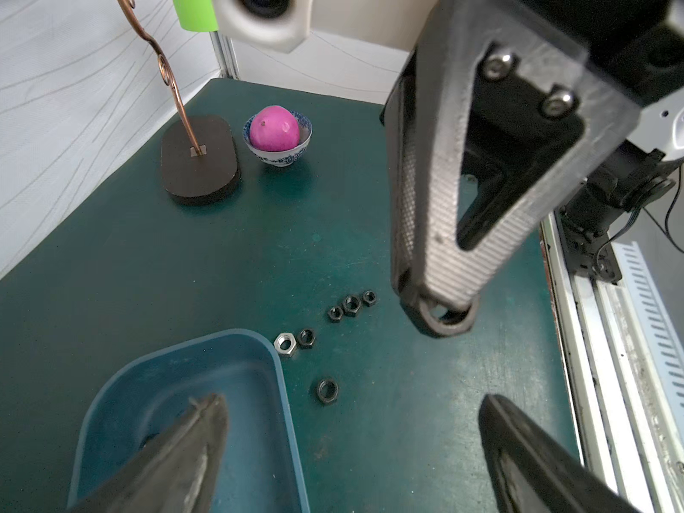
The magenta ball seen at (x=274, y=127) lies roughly 0.437 m from the fingertips.
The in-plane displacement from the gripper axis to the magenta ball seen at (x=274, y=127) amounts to 0.123 m to the left and 0.044 m up.
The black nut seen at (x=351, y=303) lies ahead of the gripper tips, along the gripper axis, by 0.239 m.
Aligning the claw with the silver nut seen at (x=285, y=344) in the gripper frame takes 0.080 m to the left and 0.161 m down.
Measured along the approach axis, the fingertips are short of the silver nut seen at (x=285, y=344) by 0.193 m.
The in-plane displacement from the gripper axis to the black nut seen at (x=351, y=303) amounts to 0.003 m to the left and 0.139 m down.
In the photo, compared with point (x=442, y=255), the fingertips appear lower.
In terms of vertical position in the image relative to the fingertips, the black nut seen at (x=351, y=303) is further up.
